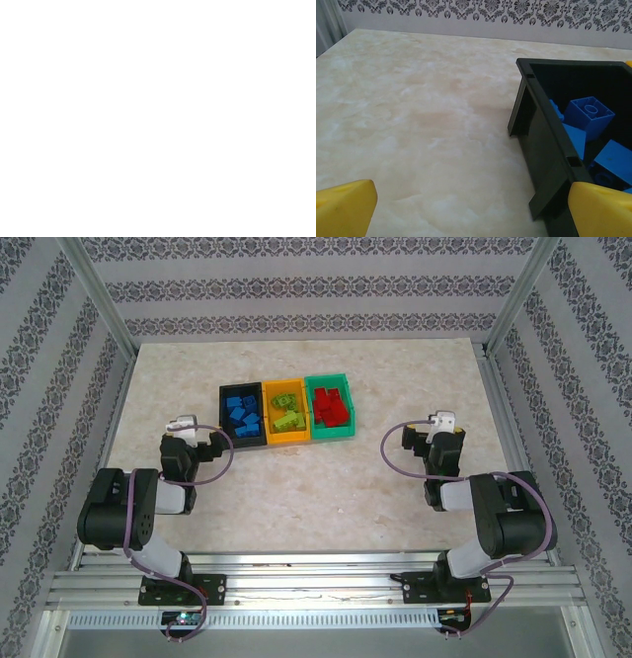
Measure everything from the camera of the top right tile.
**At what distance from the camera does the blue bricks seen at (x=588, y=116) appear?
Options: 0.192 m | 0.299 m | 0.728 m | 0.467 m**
0.192 m

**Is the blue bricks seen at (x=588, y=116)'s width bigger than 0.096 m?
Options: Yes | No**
No

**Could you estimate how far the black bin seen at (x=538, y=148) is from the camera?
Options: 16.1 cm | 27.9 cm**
16.1 cm

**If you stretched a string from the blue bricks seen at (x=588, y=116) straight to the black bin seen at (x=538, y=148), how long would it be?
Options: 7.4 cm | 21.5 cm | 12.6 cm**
7.4 cm

